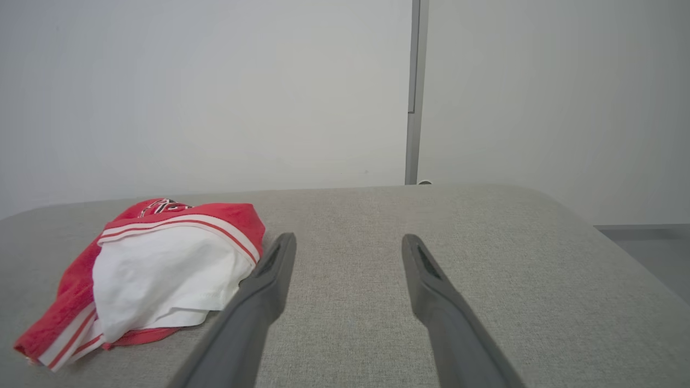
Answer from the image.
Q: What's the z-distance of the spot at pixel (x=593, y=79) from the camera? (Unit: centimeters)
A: 61.4 cm from the camera.
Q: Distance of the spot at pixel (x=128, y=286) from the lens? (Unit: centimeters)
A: Close to 21.2 cm.
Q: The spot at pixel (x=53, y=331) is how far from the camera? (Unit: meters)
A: 0.193 m or so.
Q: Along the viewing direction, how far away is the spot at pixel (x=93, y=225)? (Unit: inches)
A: It's roughly 16.7 in from the lens.
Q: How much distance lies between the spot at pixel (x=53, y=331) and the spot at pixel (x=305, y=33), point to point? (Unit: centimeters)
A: Straight line: 58.5 cm.
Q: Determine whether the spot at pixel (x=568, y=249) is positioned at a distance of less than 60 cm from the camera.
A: Yes.
